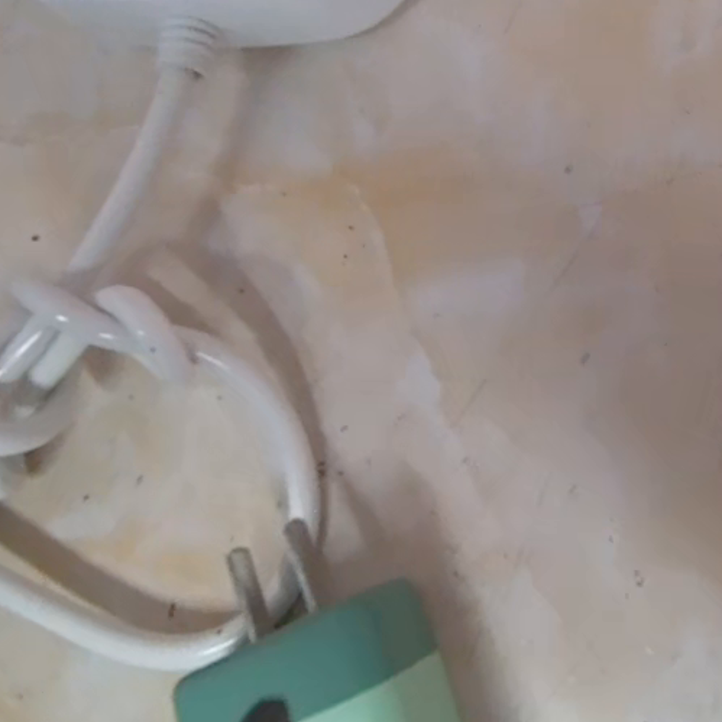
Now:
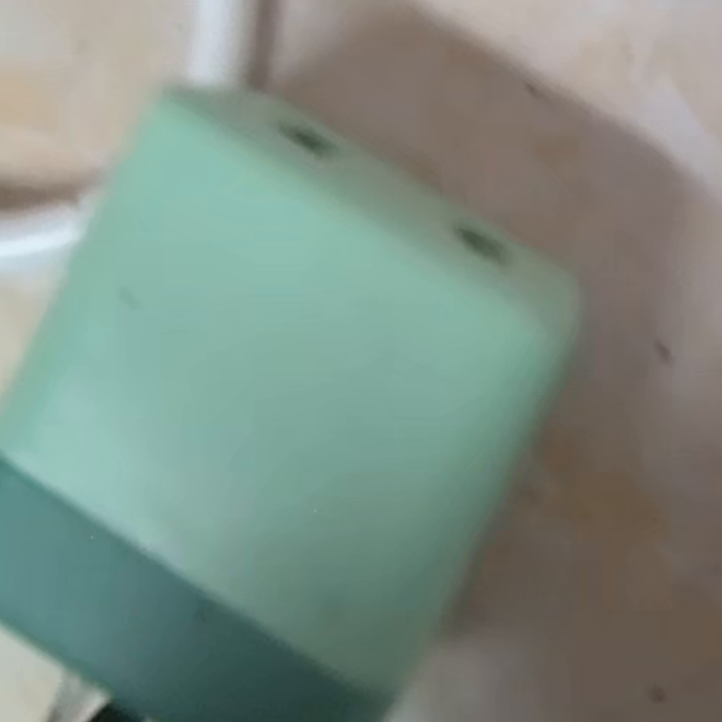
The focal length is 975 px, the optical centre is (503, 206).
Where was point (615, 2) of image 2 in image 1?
[498, 527]
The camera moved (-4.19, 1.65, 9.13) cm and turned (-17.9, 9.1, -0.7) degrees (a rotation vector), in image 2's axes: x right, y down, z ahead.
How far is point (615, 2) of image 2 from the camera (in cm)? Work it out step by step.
In image 1: (498, 527)
Lens distortion: small, but non-square pixels can throw off triangulation
Depth by eye ≈ 9.6 cm
